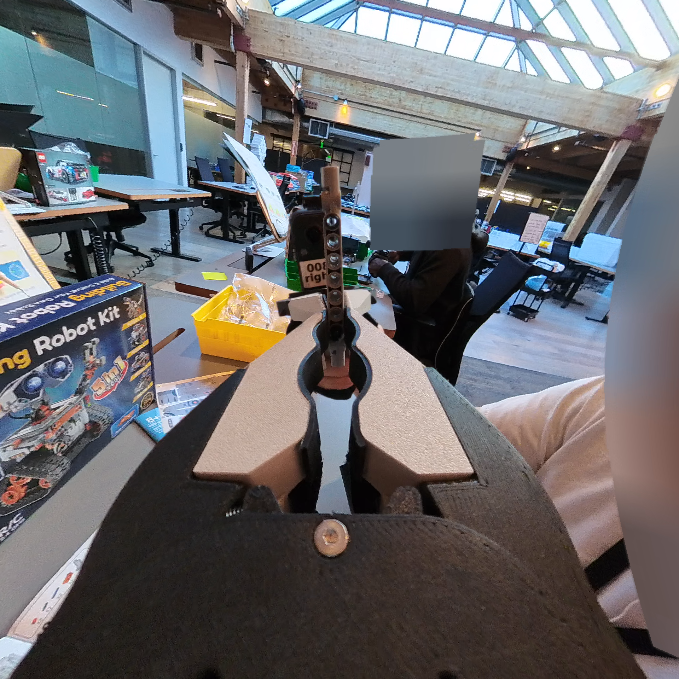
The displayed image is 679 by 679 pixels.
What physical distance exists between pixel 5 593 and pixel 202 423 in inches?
16.24

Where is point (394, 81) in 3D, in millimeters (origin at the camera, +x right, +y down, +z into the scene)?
(954, -4451, 4909)

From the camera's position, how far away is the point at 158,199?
8.126ft

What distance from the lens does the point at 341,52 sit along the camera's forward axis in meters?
4.86

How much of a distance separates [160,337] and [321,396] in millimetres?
417

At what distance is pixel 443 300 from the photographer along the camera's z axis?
4.064 feet

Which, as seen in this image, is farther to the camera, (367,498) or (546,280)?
(546,280)

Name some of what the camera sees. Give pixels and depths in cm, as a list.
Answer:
- toy kit box [69,367]: 32.4 cm
- counter [92,496]: 36.1 cm
- leaflet [184,396]: 53.0 cm

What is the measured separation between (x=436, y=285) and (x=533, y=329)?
124.20 inches

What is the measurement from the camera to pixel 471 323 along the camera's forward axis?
123.9 centimetres

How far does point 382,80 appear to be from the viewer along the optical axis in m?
4.93

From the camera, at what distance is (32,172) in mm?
1470

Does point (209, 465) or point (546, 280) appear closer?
point (209, 465)

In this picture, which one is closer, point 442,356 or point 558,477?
point 558,477

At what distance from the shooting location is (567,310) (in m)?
4.71

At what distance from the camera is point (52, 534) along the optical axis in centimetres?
32.0

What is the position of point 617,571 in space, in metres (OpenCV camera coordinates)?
(0.251, 0.210, 0.257)

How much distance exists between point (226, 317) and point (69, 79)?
18.331 feet
